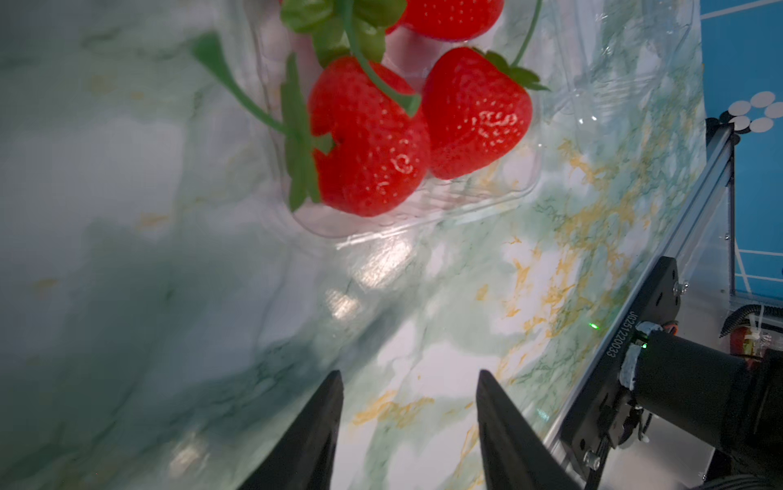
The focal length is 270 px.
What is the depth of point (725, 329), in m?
0.438
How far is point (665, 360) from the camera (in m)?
0.214
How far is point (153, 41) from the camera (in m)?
0.070
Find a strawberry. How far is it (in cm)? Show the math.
Location: (373, 167)
Edge pixels: (333, 139), (427, 128)
Size in pixels = √((427 - 333)² + (139 - 128)²) = 95 px
Real size ≈ 2.6 cm
Distance = focal length × real size / size in pixels = 270 × 2.6 / 95 = 7.4 cm
